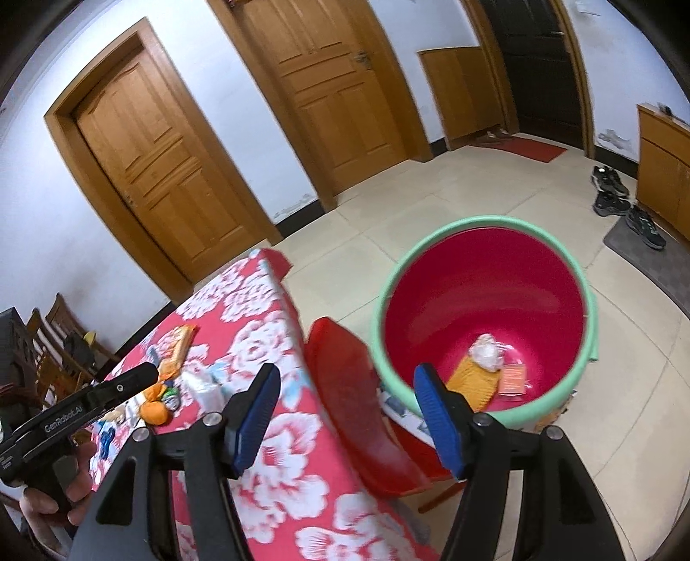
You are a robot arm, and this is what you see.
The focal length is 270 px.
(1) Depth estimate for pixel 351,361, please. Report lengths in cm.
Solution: Approximately 39.7 cm.
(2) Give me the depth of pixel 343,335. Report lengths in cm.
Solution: Approximately 41.3 cm.
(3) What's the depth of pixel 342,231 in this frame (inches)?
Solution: Approximately 60.4 in.
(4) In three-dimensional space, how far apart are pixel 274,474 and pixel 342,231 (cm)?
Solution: Approximately 146.4 cm.
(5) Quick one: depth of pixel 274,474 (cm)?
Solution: Approximately 17.6 cm.
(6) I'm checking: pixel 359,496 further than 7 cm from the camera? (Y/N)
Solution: Y.
